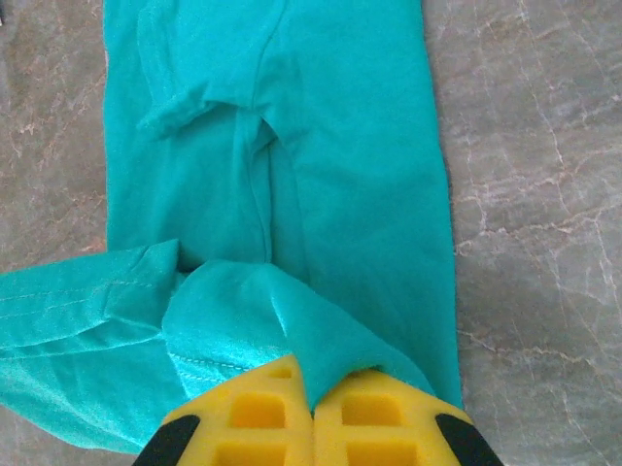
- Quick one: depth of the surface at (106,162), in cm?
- around 26.4 cm
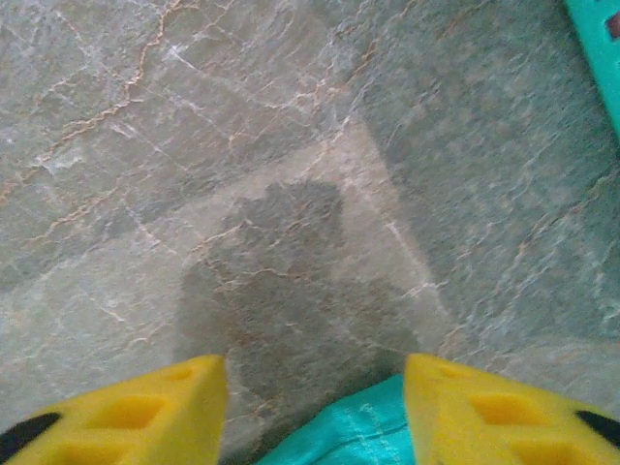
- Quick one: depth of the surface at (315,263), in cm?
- around 10.9 cm
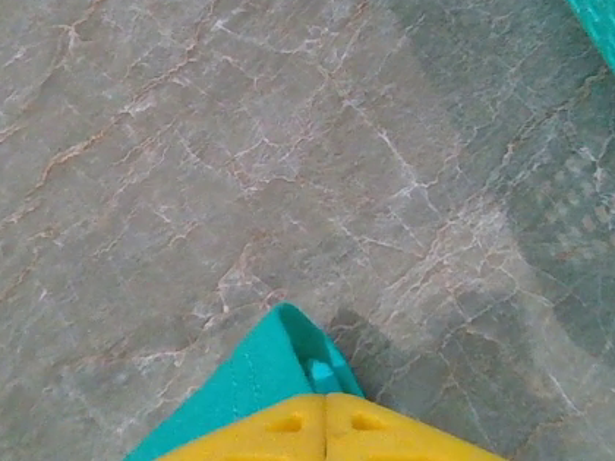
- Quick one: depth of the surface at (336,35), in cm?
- around 19.8 cm
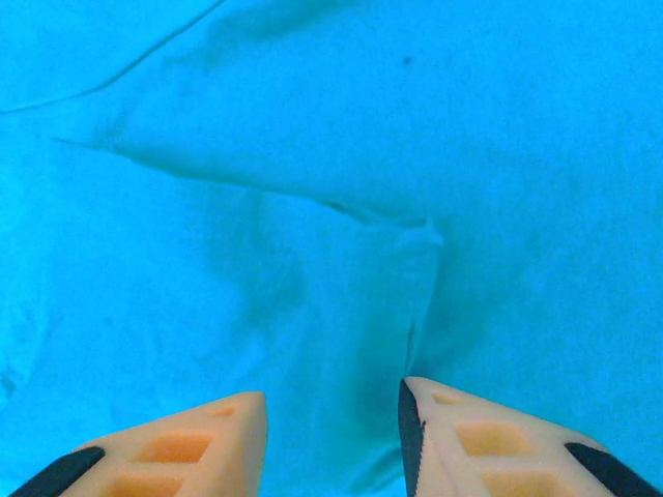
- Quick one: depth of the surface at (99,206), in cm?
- around 15.0 cm
